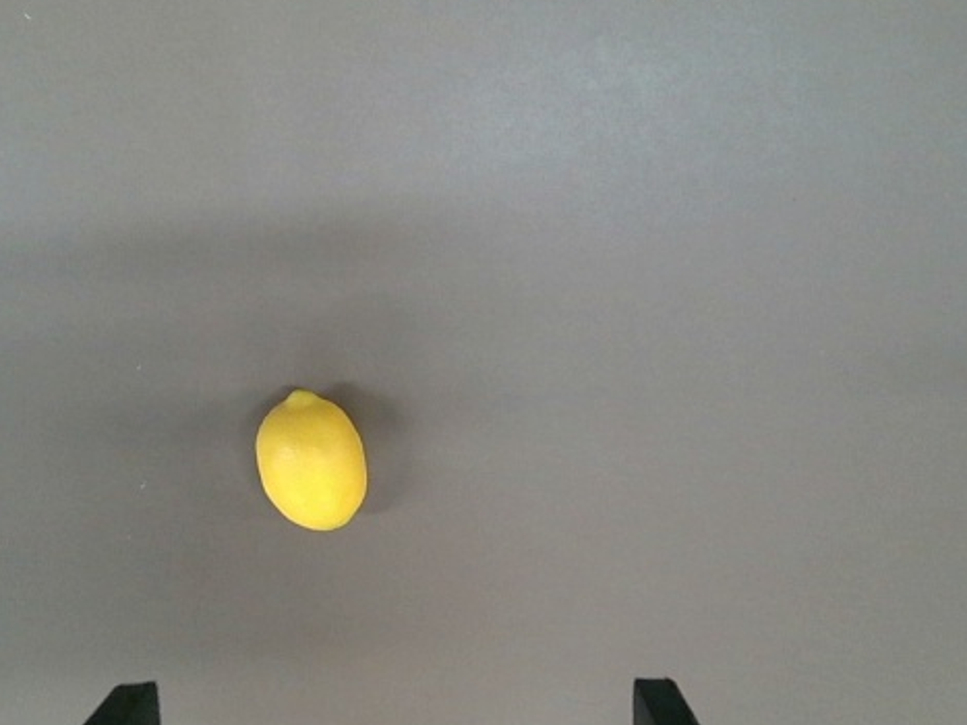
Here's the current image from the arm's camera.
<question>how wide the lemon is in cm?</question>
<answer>6.5 cm</answer>
